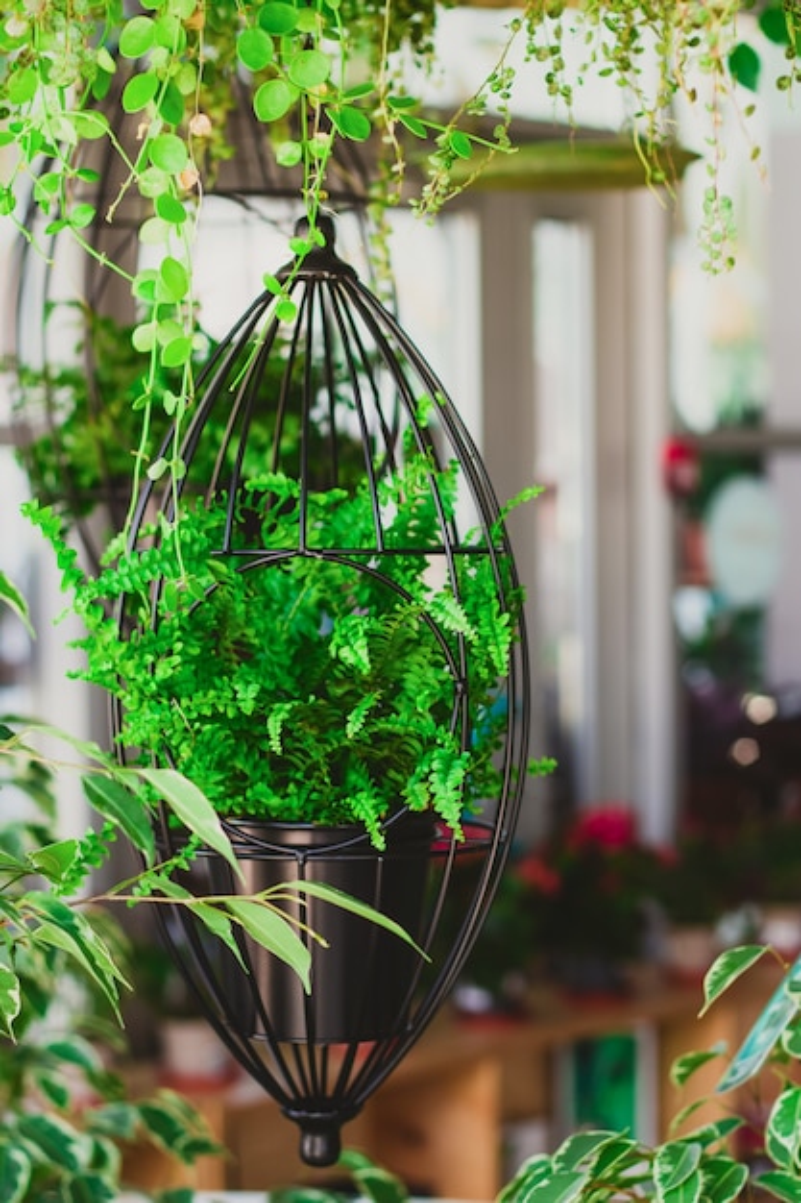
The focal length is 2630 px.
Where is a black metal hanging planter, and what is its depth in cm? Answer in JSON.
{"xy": [339, 685], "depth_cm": 138.6}
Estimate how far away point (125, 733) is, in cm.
135.8
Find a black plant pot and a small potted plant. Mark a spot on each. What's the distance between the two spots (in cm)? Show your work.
Black plant pot: pixel (350, 940), depth ~ 138.7 cm
Small potted plant: pixel (306, 669), depth ~ 140.5 cm
Gap in the image plane ~ 14.4 cm
Depth gap = 140.5 - 138.7 = 1.8 cm
Total distance = sqrt(gap in the image plane**2 + depth gap**2) = sqrt(14.4**2 + 1.8**2) = 14.5 cm
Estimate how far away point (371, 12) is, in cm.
162.3
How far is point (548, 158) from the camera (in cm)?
187.5
